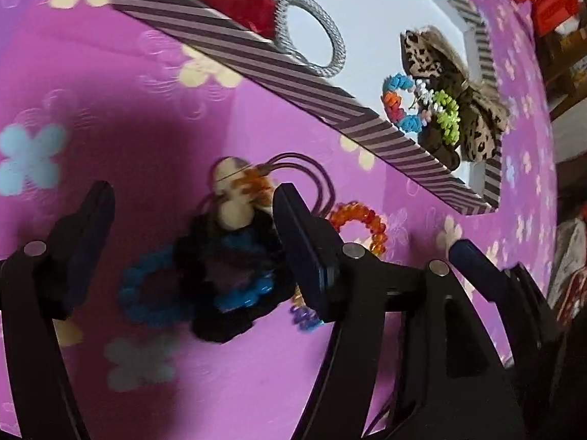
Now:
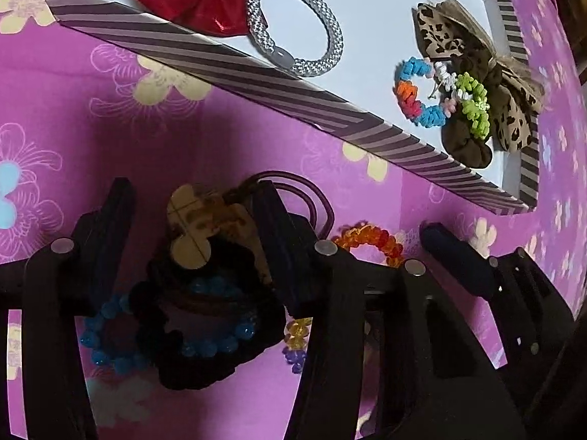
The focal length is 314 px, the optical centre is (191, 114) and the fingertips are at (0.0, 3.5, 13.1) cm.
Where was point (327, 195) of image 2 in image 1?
[331, 178]
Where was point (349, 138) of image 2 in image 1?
[346, 131]
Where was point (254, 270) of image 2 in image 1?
[273, 234]
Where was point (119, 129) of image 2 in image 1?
[163, 105]
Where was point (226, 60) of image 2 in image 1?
[261, 54]
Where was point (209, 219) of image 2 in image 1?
[249, 187]
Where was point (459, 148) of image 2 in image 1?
[432, 151]
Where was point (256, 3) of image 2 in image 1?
[283, 14]
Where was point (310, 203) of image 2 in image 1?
[318, 184]
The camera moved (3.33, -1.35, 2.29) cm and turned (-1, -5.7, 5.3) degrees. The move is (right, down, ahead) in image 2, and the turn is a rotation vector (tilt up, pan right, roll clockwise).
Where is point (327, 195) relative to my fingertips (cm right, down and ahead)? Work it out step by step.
In image 1: (331, 178)
Lens distortion: noticeable, but triangulation still works here
Corrected for the turn = (331, 178) rotated by (1, 5.7, -5.3) degrees = (375, 160)
Shift in x = 375 − 327 = 48 px
Pixels from centre = 375 − 191 = 184 px
Depth = (focal length × move right − pixels from centre × move ahead) ÷ shift = (314 × 3.33 − 184 × 2.29) ÷ 48 = (1045.62 − 421.36) ÷ 48 = 624.26 ÷ 48 = 13.0 cm
Right of the camera ≈ 6.2 cm
Down from the camera ≈ 3.7 cm
From the fingertips = (right, down, depth) − fingertips = (6.2, 3.7, 13.0) − (0.0, 3.5, 13.1) = (6.2, 0.2, -0.1) cm
Between the fingers? no
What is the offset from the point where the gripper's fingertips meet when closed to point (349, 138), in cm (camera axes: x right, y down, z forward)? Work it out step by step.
In image 1: (346, 131)
Lens distortion: too large to triangulate
Depth by eye ≈ 13.6 cm
Right of the camera ≈ 7.5 cm
Down from the camera ≈ 1.1 cm
From the fingertips = (right, down, depth) − fingertips = (7.5, 1.1, 13.6) − (0.0, 3.5, 13.1) = (7.5, -2.4, 0.5) cm
Between the fingers? no
